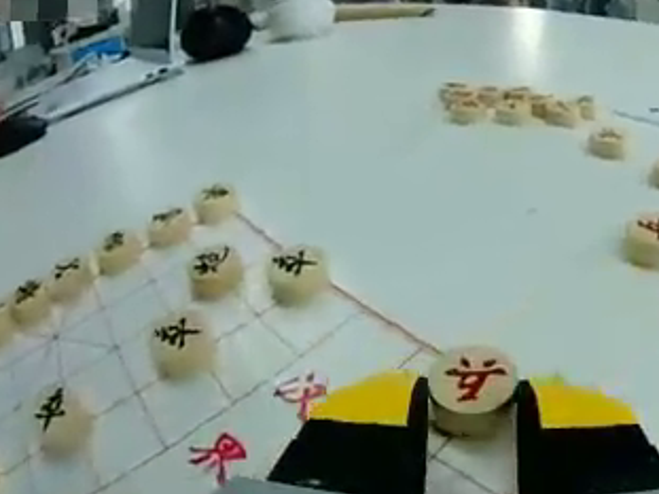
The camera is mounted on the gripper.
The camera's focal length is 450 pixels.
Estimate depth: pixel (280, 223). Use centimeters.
24.0 centimeters
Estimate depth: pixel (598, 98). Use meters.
0.324 meters
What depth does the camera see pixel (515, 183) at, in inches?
9.1 inches
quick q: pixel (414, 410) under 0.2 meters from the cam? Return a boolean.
True
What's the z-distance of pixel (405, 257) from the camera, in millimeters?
197 millimeters
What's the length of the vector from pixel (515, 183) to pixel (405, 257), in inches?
3.4 inches
